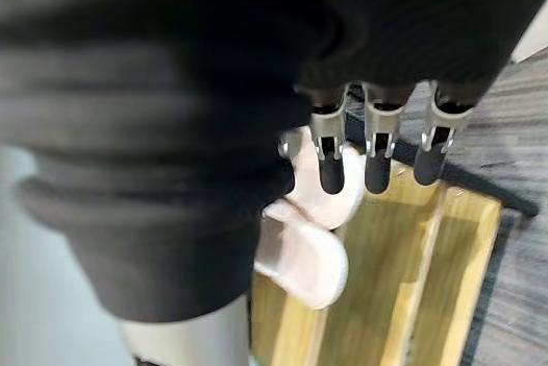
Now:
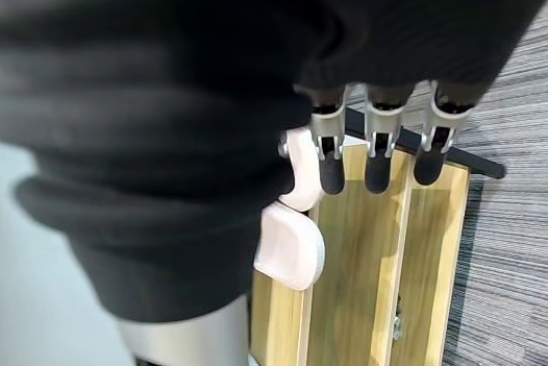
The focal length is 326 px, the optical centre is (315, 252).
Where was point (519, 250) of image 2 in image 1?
[544, 293]
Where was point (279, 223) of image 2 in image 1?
[302, 238]
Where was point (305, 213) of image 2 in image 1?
[331, 231]
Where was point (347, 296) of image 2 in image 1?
[360, 317]
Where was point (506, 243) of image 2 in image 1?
[532, 284]
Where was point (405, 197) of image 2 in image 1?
[433, 225]
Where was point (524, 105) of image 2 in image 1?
out of view
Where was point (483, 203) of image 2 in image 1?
[512, 240]
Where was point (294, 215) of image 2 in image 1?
[318, 231]
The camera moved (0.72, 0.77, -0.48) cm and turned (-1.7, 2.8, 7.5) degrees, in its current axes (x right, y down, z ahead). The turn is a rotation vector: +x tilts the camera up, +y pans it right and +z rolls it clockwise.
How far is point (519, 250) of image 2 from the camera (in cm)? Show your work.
Same point in image 1: (544, 293)
Lens distortion: small
Without the rotation = (544, 293) rotated by (1.7, -2.8, -7.5) degrees = (523, 254)
Shift in x = 523 - 519 = 4 px, too small to triangulate
Estimated depth ~ 62.9 cm
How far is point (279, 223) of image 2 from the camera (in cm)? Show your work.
Same point in image 1: (302, 238)
Lens distortion: small
Without the rotation = (302, 238) rotated by (1.7, -2.8, -7.5) degrees = (284, 231)
Shift in y = 231 - 223 = 8 px, too small to triangulate
Estimated depth ~ 41.4 cm
